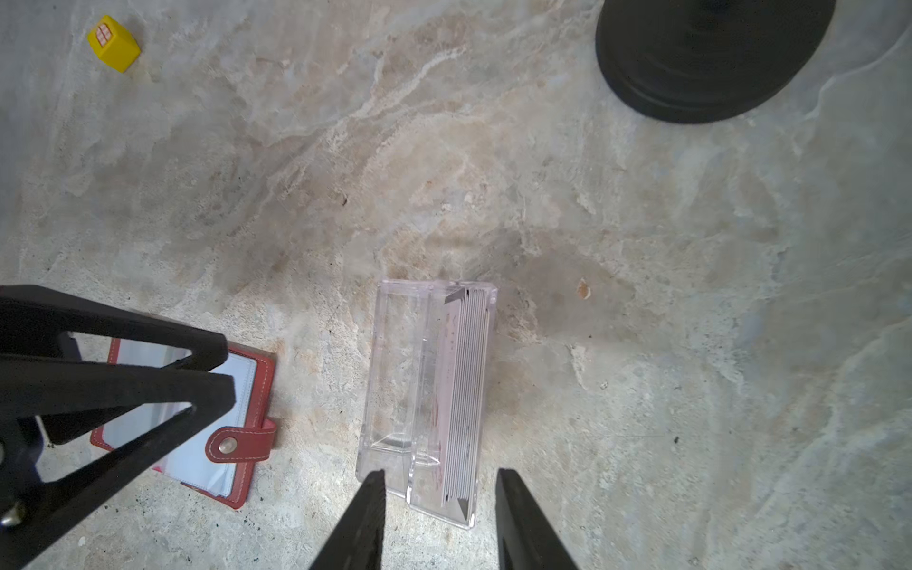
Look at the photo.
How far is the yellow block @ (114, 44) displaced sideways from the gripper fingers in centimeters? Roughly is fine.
Probably 29 centimetres to the left.
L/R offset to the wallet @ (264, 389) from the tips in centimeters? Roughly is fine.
Best guess: 13 centimetres to the left.
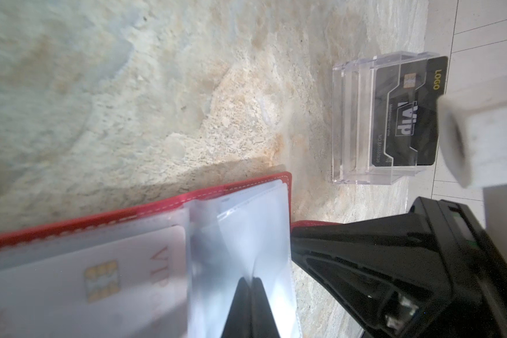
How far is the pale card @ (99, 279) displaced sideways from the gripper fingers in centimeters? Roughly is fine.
Probably 5 centimetres to the left.
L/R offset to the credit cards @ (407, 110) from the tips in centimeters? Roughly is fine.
Best guess: 15 centimetres to the right.
